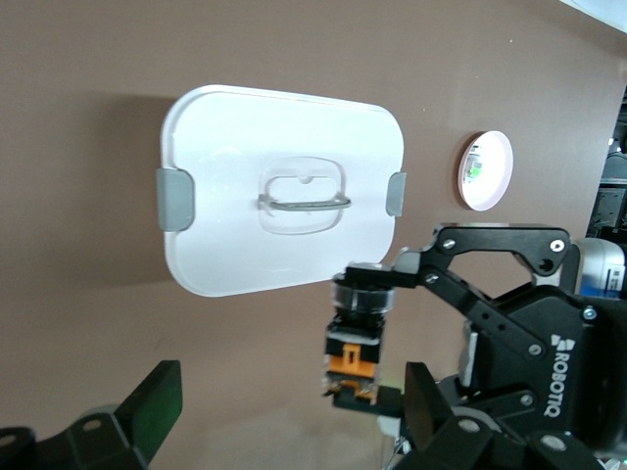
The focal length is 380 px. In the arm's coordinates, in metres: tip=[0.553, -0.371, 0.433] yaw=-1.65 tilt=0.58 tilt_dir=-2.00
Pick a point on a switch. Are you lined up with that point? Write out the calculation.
Switch: at (358, 334)
Where the gripper would land: (162, 236)
Offset right in the image ≈ 0.050 m
Offset up in the image ≈ -0.002 m
Image right, in the arm's axes = (cos(yaw), sin(yaw)) = (cos(-1.65), sin(-1.65)) = (-0.079, -0.997)
Image up, in the arm's axes = (-sin(yaw), cos(yaw)) = (0.997, -0.079)
Move = offset right * image right + offset up * image up = 0.050 * (-0.079, -0.997) + (-0.002) * (0.997, -0.079) = (-0.006, -0.050) m
New position = tip + move = (0.553, -0.371) + (-0.006, -0.050) = (0.547, -0.421) m
Length of the move = sqrt((-0.006)^2 + (-0.050)^2) = 0.050 m
Lined up (within 0.02 m)? 0.050 >= 0.02, so no
